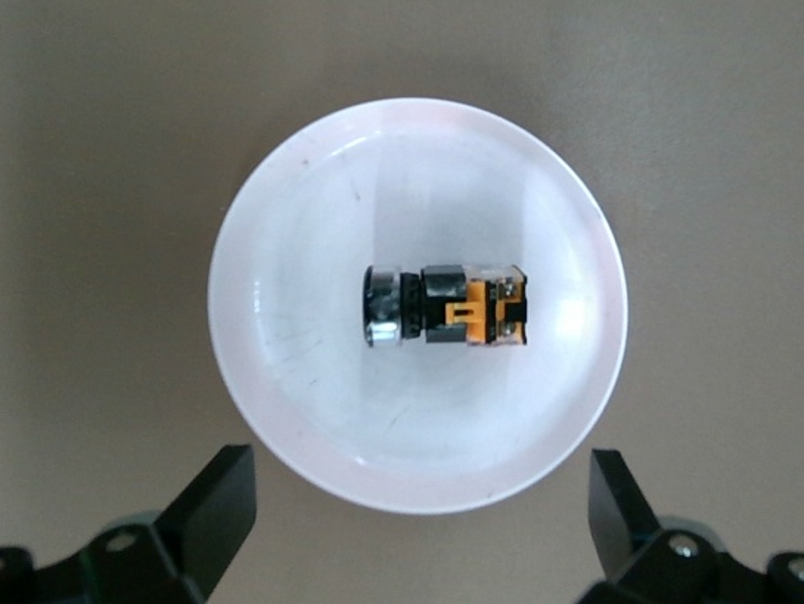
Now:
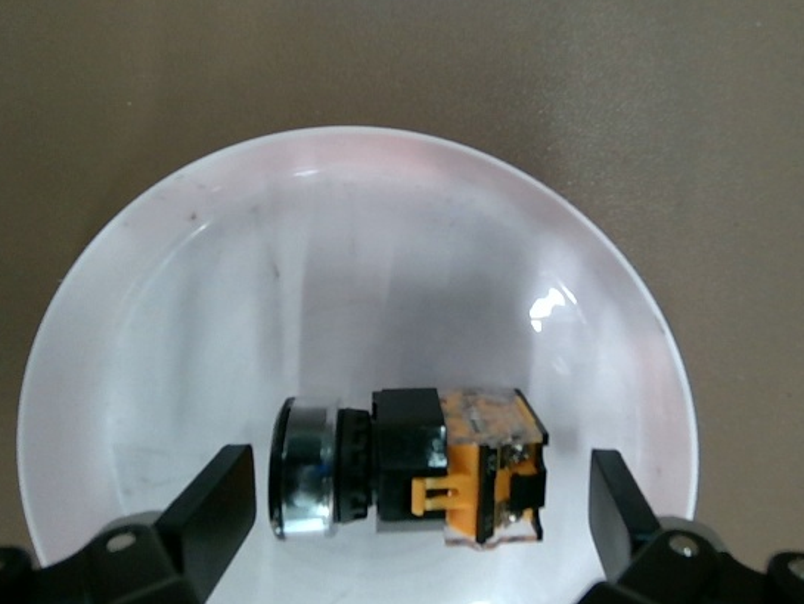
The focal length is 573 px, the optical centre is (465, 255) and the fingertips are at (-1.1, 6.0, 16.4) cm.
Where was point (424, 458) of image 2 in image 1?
[453, 292]
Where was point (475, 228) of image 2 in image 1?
[483, 162]
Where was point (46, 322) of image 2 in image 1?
[221, 236]
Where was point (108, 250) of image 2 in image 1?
[254, 187]
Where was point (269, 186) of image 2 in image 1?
[351, 141]
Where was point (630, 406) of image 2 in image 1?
[586, 274]
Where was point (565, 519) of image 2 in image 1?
[543, 343]
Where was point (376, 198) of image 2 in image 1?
[419, 145]
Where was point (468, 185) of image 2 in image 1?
[477, 134]
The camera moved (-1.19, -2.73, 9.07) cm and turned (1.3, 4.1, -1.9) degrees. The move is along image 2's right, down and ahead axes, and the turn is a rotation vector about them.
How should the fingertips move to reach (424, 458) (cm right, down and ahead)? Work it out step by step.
In image 1: (453, 292)
Lens distortion: small
With the camera's turn undone = (453, 292) rotated by (-1.3, -4.1, 1.9) degrees = (410, 304)
Parallax in y = 304 - 458 = -154 px
Pixels from centre = 304 - 255 = 49 px
Depth = (focal length × move down - pixels from centre × move ahead) / parallax = (573 × (-2.73) - 49 × 9.07) / (-154) = (-1564.29 - 444.43) / (-154) = -2008.72 / (-154) = 13.0 cm
Right of the camera = (x - centre x) × depth / focal length = (424 - 465) × 13.0 / 573 = -0.9 cm
Down from the camera = (y - centre y) × depth / focal length = (458 - 255) × 13.0 / 573 = 4.6 cm
Offset = (right, down, depth) - fingertips = (-0.9, 4.6, 13.0) - (-1.1, 6.0, 16.4) = (0.2, -1.4, -3.4) cm
Between the fingers? maybe
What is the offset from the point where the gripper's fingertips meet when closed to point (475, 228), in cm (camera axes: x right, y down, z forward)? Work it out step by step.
In image 1: (483, 162)
Lens distortion: small
With the camera's turn undone = (483, 162) rotated by (-1.3, -4.1, 1.9) degrees = (445, 175)
Parallax in y = 175 - 228 = -53 px
Pixels from centre = 175 - 255 = -80 px
Depth = (focal length × move down - pixels from centre × move ahead) / parallax = (573 × (-2.73) - (-80) × 9.07) / (-53) = (-1564.29 - (-725.6)) / (-53) = -838.69 / (-53) = 15.8 cm
Right of the camera = (x - centre x) × depth / focal length = (475 - 465) × 15.8 / 573 = 0.3 cm
Down from the camera = (y - centre y) × depth / focal length = (228 - 255) × 15.8 / 573 = -0.7 cm
Offset = (right, down, depth) - fingertips = (0.3, -0.7, 15.8) - (-1.1, 6.0, 16.4) = (1.4, -6.7, -0.6) cm
Between the fingers? no
